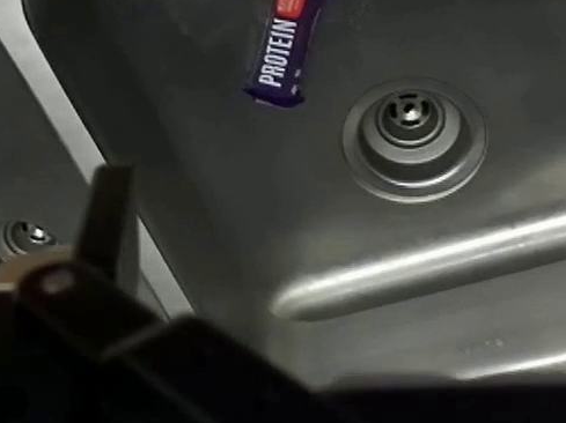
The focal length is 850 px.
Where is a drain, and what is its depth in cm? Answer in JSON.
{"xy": [414, 121], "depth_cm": 65.9}
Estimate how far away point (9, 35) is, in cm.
53.3
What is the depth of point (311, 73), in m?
0.651
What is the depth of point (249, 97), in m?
0.665
